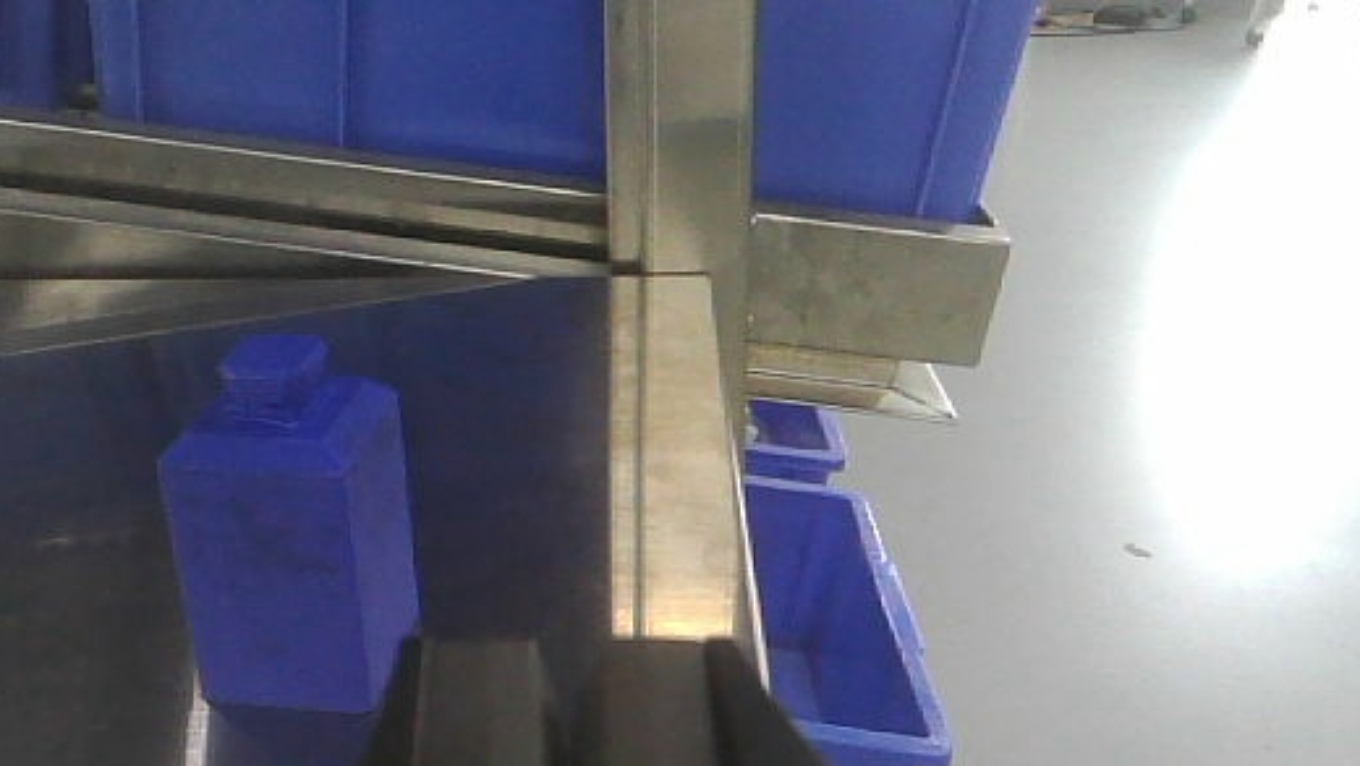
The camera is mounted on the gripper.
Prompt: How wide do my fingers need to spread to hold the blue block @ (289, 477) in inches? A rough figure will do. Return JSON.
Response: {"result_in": 2}

